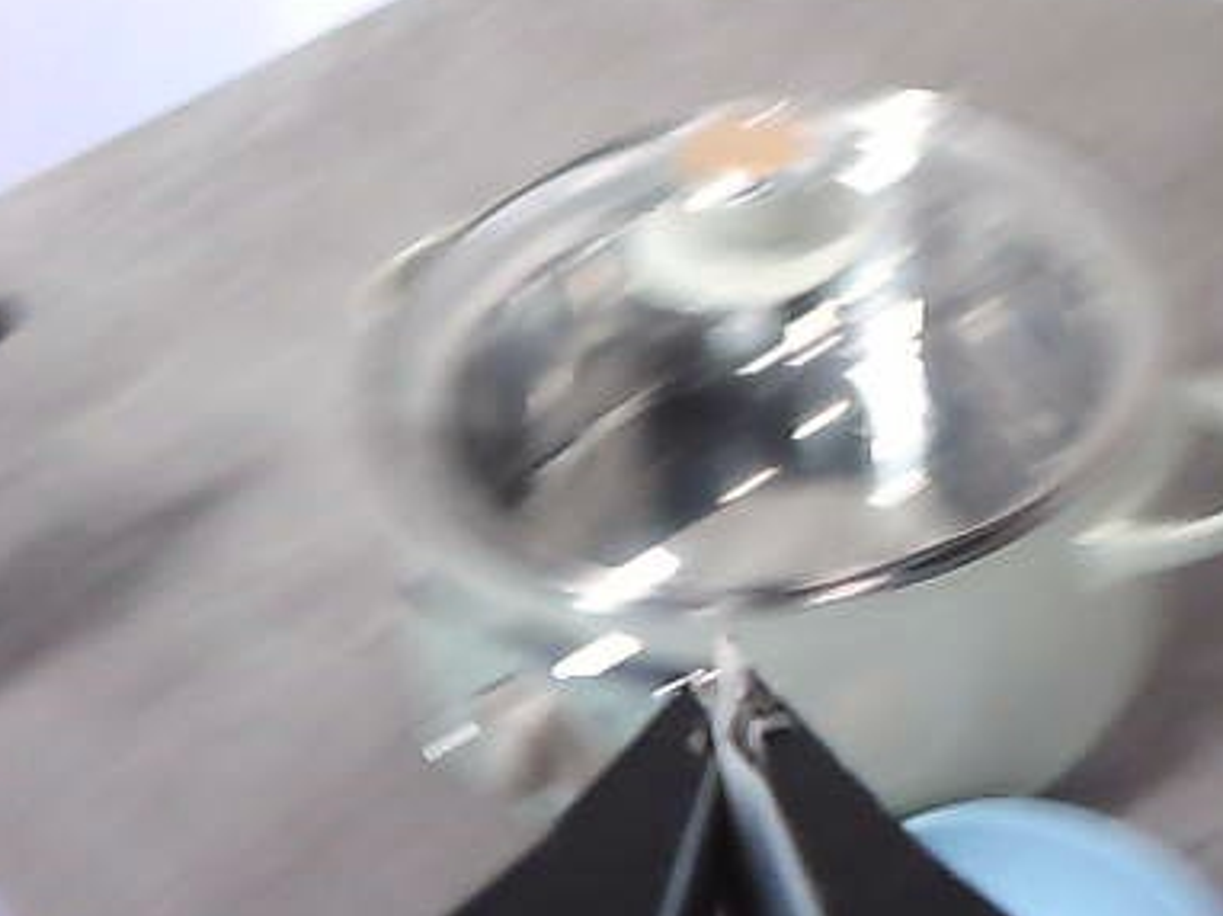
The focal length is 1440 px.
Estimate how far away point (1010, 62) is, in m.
0.805
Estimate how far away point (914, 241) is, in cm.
48.0
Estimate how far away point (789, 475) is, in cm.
53.1
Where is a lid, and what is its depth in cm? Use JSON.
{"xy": [782, 350], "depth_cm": 51.0}
